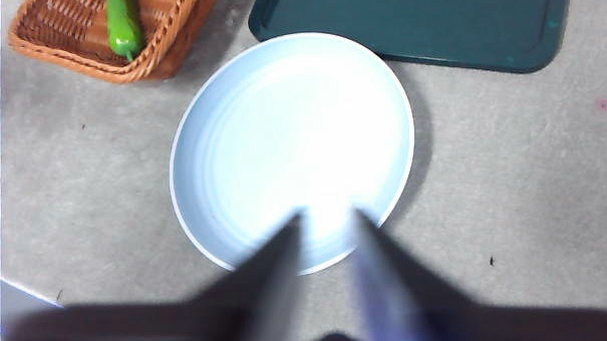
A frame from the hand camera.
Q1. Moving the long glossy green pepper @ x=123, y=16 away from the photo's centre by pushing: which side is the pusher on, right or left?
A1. Right.

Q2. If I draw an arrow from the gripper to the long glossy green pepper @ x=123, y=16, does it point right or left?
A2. Left.

